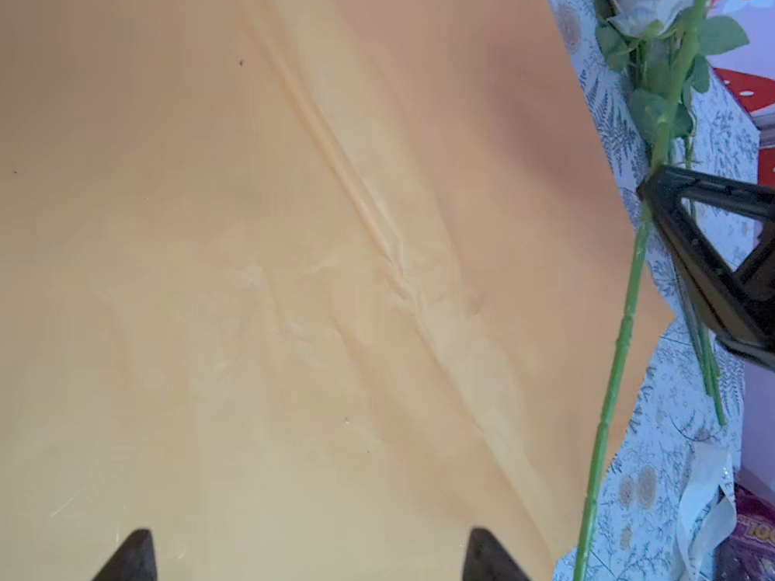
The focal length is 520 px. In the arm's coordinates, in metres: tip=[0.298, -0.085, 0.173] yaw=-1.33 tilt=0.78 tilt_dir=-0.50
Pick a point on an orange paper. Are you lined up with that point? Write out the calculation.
Orange paper: at (73, 174)
Spot straight below the gripper: (102, 408)
Error right in the picture ~ -0.015 m
Error up in the picture ~ 0.094 m
Picture right, in the arm's axes = (cos(yaw), sin(yaw)) = (cos(-1.33), sin(-1.33)) = (0.238, -0.971)
Picture up, in the arm's axes = (-sin(yaw), cos(yaw)) = (0.971, 0.238)
Move = error right * picture right + error up * picture up = -0.015 * (0.238, -0.971) + 0.094 * (0.971, 0.238) = (0.088, 0.037) m
Target = tip + move = (0.298, -0.085) + (0.088, 0.037) = (0.386, -0.048) m
Length of the move = sqrt(0.088**2 + 0.037**2) = 0.095 m
Lined up (within 0.02 m)? 0.095 >= 0.02, so no
